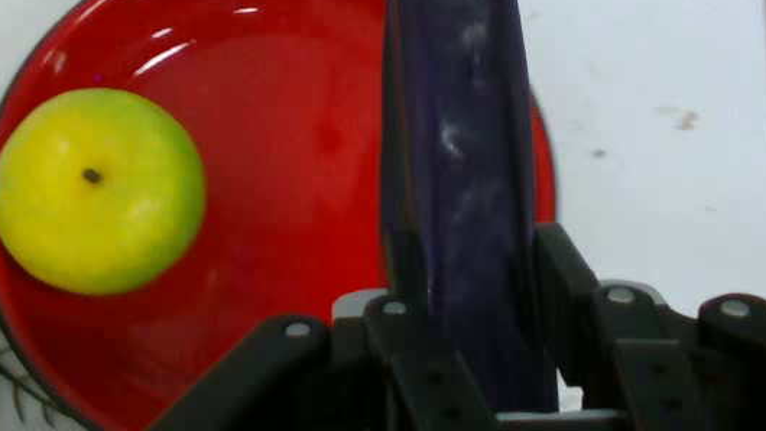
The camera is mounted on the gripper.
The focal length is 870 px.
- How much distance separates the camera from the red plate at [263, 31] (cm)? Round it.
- approximately 42 cm
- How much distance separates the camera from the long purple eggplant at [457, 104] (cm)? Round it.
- approximately 19 cm
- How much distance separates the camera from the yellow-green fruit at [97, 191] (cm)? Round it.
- approximately 33 cm
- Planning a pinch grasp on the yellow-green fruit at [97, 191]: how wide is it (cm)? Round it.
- approximately 8 cm
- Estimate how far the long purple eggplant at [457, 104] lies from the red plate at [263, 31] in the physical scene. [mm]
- approximately 241 mm
